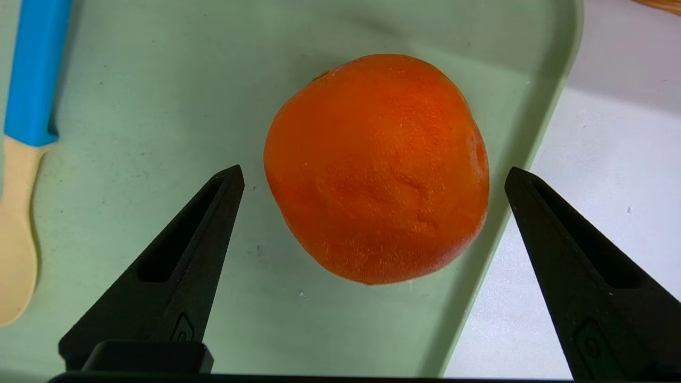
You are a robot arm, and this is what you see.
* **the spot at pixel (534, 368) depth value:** 19.8 cm
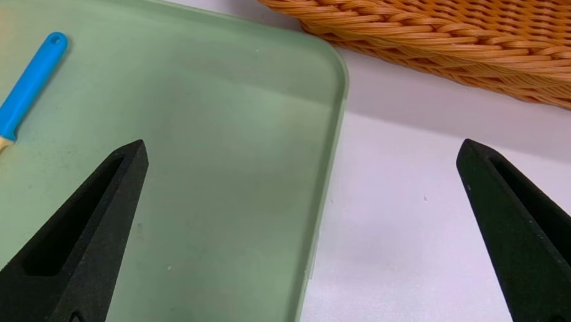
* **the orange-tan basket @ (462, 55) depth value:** 20.5 cm
